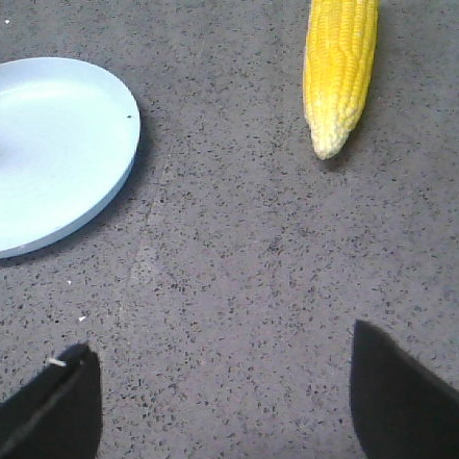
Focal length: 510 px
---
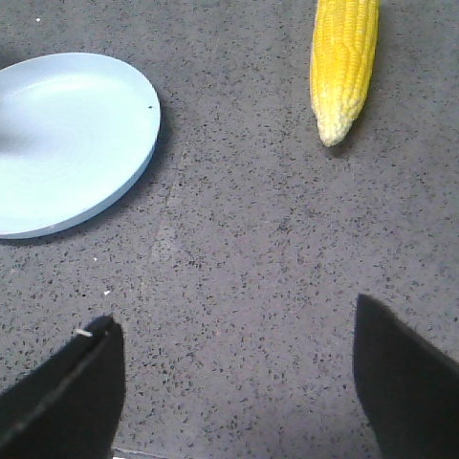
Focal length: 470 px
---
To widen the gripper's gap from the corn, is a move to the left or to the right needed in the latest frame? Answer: left
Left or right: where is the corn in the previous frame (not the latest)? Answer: right
